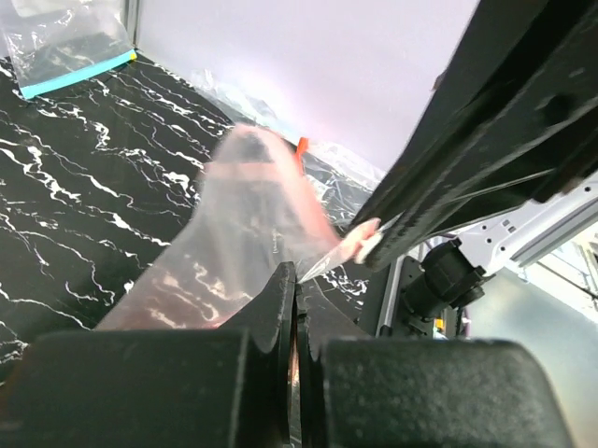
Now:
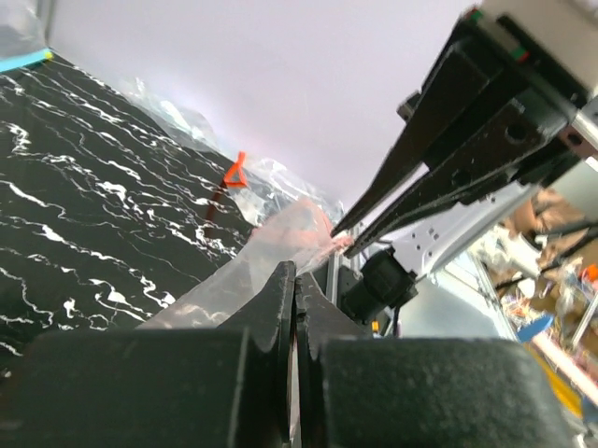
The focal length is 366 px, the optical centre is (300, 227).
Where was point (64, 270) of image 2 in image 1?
[127, 254]
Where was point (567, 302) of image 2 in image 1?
out of view
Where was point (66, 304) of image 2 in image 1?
[126, 286]
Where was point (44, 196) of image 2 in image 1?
[117, 187]
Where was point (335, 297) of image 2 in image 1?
[395, 290]
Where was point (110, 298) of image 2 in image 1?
[165, 281]
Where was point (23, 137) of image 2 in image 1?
[105, 134]
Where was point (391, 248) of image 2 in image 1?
[456, 240]
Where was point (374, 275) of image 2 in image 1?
[434, 269]
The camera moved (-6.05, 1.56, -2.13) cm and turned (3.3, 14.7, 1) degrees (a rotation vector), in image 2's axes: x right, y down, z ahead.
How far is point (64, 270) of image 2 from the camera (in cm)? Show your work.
In image 1: (127, 254)
Lens distortion: small
Without the rotation = (127, 254) rotated by (-3.3, -14.7, -1) degrees = (-8, 287)
Shift in x = -8 - 64 = -72 px
Pixels from centre = -8 - 300 = -308 px
Depth = (focal length × move right - pixels from centre × move ahead) / shift = (366 × (-6.05) - (-308) × (-2.13)) / (-72) = (-2214.3 - 656.04) / (-72) = -2870.34 / (-72) = 39.9 cm
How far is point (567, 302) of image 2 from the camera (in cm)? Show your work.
In image 1: out of view, so can't triangulate
Depth by eye ≈ 304.4 cm
